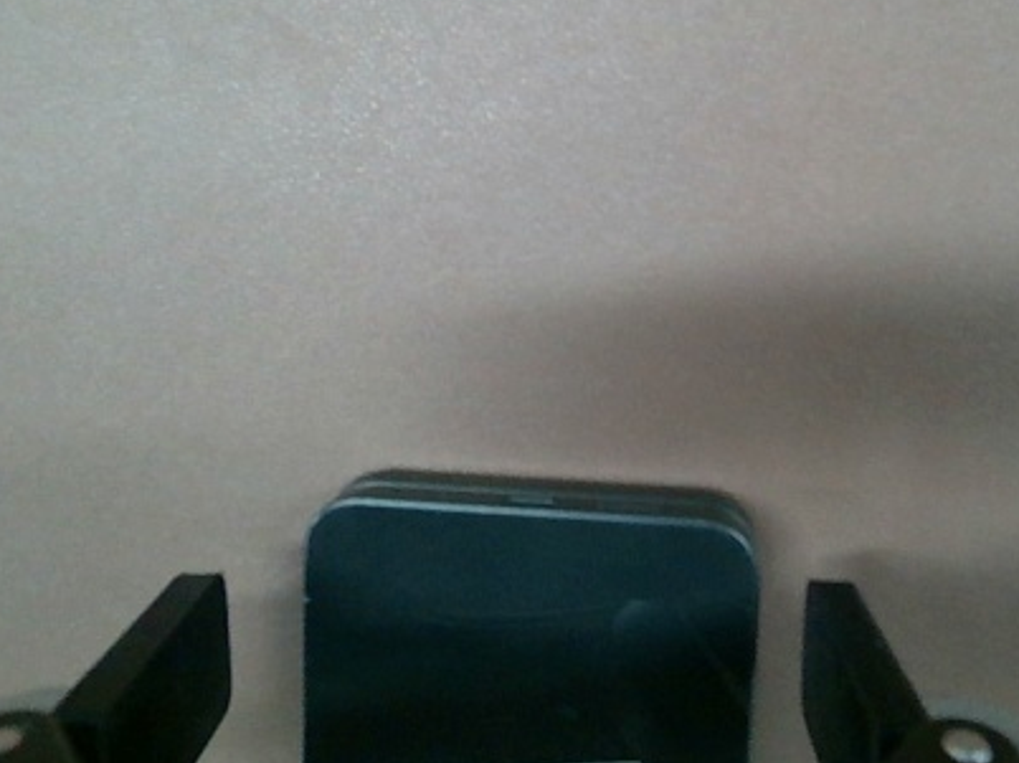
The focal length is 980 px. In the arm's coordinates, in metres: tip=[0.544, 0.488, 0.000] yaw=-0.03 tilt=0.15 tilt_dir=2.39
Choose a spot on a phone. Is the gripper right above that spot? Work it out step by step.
Phone: at (528, 665)
Spot straight below the gripper: (524, 604)
Error right in the picture ≈ 0.002 m
Error up in the picture ≈ -0.006 m
Picture right, in the arm's axes = (cos(yaw), sin(yaw)) = (cos(-0.03), sin(-0.03)) = (1.000, -0.030)
Picture up, in the arm's axes = (-sin(yaw), cos(yaw)) = (0.030, 1.000)
Move = error right · picture right + error up · picture up = 0.002 · (1.000, -0.030) + (-0.006) · (0.030, 1.000) = (0.002, -0.006) m
Goal = tip + move = (0.544, 0.488) + (0.002, -0.006) = (0.546, 0.482) m
Distance to move = √(0.002² + (-0.006)²) = 0.006 m
Lined up (within 0.02 m)? 0.006 < 0.02, so yes
